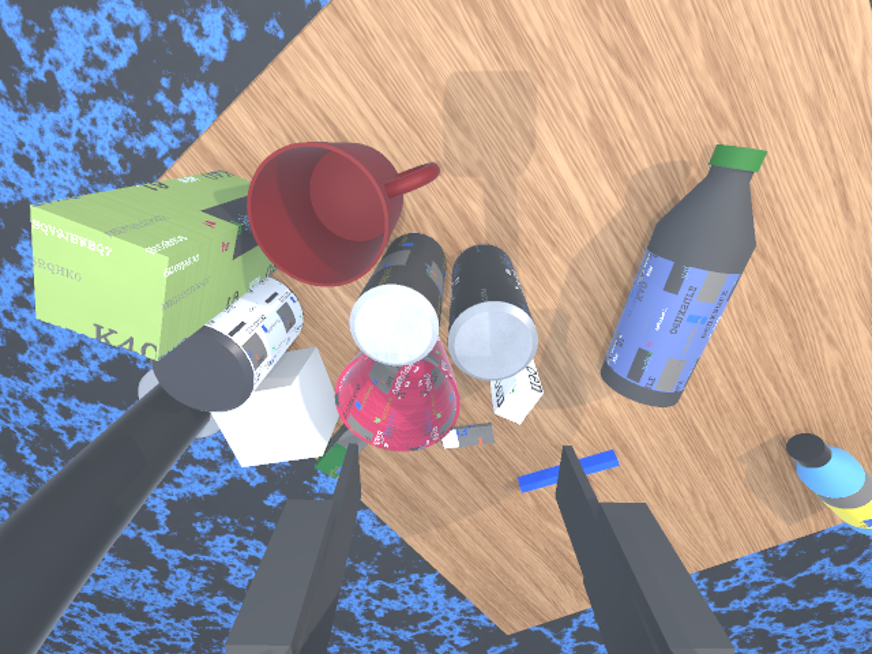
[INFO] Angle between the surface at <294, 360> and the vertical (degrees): 0
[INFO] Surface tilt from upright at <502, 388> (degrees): 1
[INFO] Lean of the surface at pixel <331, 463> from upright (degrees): 89
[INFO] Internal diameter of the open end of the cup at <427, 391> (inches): 3.6
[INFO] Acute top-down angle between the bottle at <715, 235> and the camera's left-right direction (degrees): 82
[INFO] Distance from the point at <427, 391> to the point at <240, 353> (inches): 6.6
